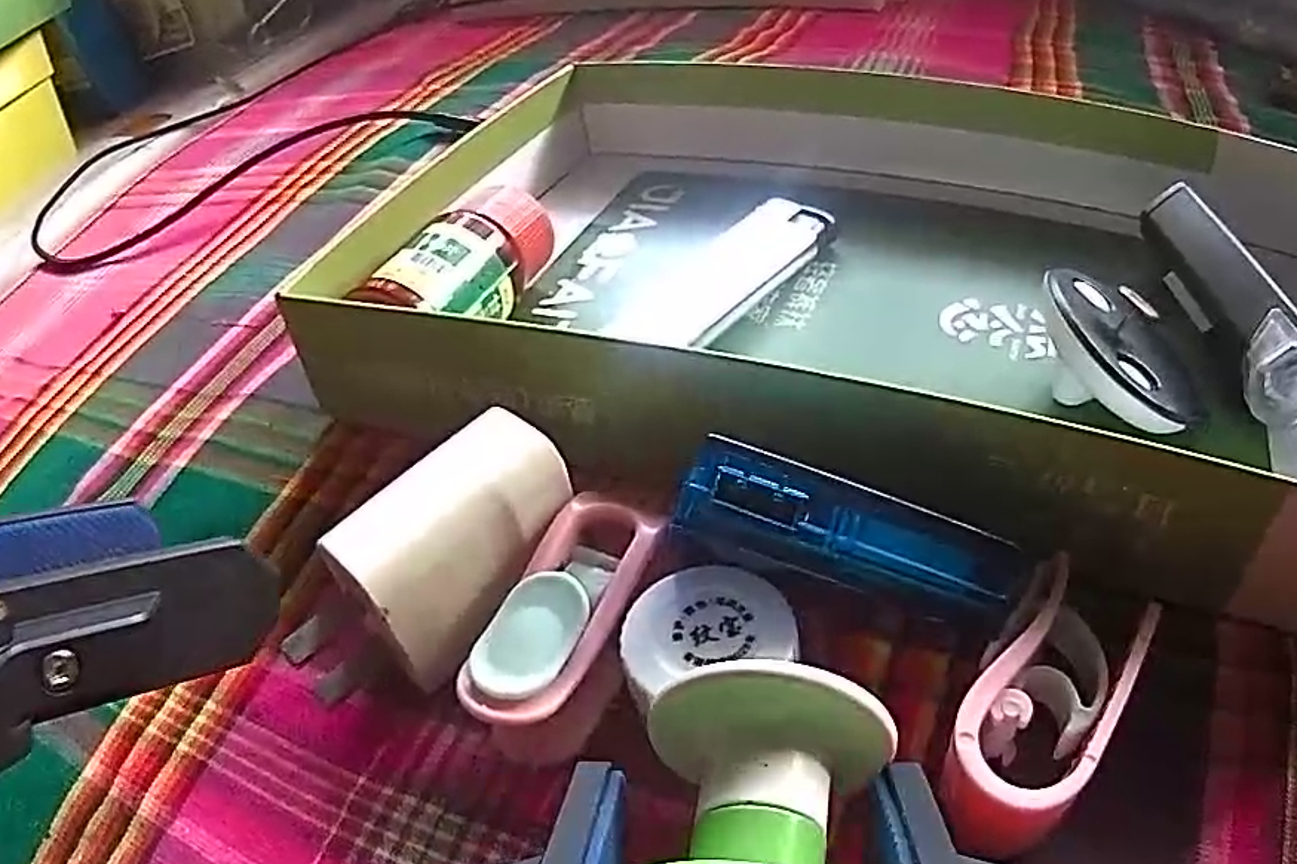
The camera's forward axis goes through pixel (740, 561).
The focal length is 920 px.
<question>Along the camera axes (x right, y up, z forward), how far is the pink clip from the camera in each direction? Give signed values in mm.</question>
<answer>45, -25, 131</answer>
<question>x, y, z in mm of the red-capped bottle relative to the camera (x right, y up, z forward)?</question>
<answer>-65, 68, 188</answer>
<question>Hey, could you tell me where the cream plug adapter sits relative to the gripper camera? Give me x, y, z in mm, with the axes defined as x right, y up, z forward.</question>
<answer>-45, 0, 137</answer>
